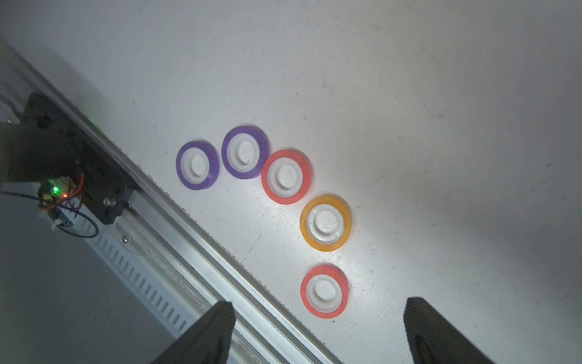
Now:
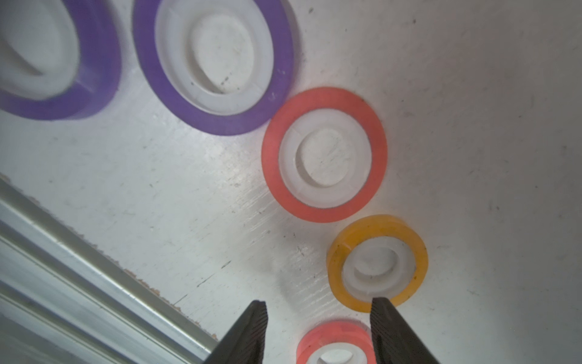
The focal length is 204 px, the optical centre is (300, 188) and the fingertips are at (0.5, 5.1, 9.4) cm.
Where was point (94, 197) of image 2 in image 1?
[211, 216]
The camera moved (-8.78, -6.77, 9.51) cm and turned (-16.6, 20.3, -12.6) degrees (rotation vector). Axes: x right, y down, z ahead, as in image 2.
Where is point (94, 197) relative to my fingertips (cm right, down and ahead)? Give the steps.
Match in image 1: (211, 216)
Lens distortion: small
Corrected for the turn = (211, 216) rotated by (16.6, -20.3, 12.6) degrees = (103, 120)
Shift in y = 120 - 197 = -77 px
Pixels from centre = 120 - 188 = -68 px
Depth = (focal length · move down - pixels from centre · move ahead) / shift = (204 · (-6.77) - (-68) · 9.51) / (-77) = (-1381.08 - (-646.68)) / (-77) = -734.4 / (-77) = 9.5 cm
Right of the camera = (x - centre x) · depth / focal length = (94 - 300) · 9.5 / 204 = -9.6 cm
Down from the camera = (y - centre y) · depth / focal length = (197 - 188) · 9.5 / 204 = 0.4 cm
From the fingertips = (right, down, depth) - fingertips = (-9.6, 0.4, 9.5) - (0.5, 5.1, 9.4) = (-10.1, -4.7, 0.1) cm
Between the fingers? no
